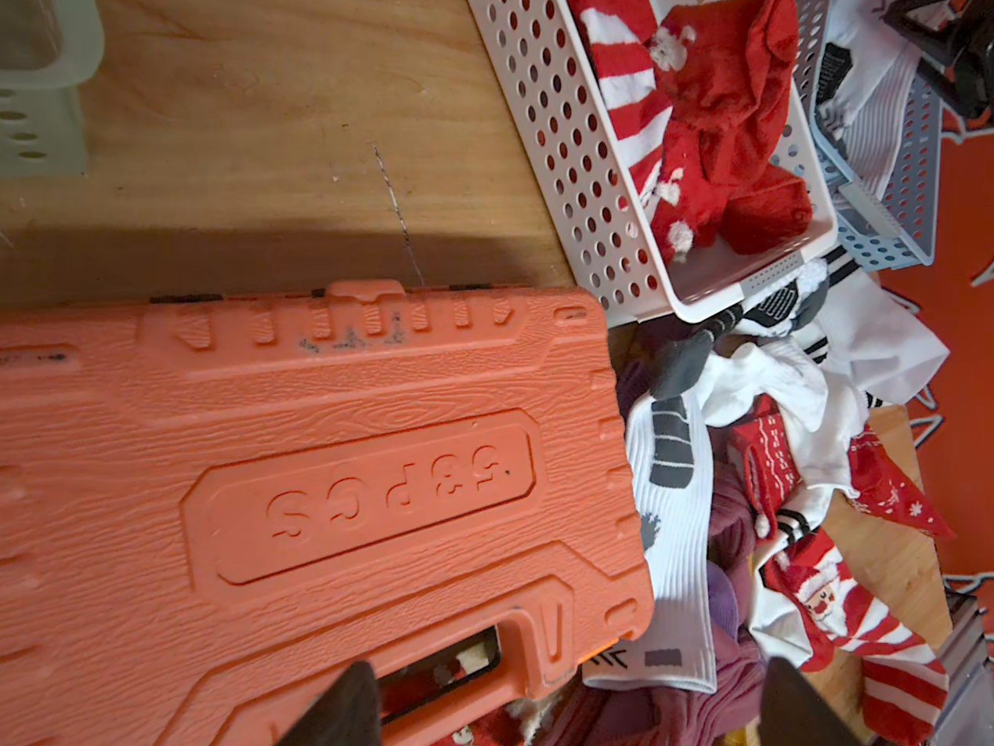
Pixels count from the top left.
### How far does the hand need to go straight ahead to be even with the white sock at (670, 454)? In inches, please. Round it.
9 in.

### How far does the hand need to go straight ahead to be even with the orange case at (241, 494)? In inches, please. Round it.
4 in.

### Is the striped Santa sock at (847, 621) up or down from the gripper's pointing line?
Down.

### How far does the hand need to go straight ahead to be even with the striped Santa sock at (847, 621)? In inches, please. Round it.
10 in.

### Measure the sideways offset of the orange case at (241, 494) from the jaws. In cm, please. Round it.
12 cm left.

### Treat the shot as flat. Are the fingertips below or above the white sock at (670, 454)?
Below.

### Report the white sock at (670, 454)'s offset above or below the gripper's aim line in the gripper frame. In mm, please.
100 mm down.

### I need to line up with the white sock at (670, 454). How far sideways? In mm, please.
66 mm right.

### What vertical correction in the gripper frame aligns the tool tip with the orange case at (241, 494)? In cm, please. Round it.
3 cm down.

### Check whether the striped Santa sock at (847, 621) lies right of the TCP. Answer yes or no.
Yes.

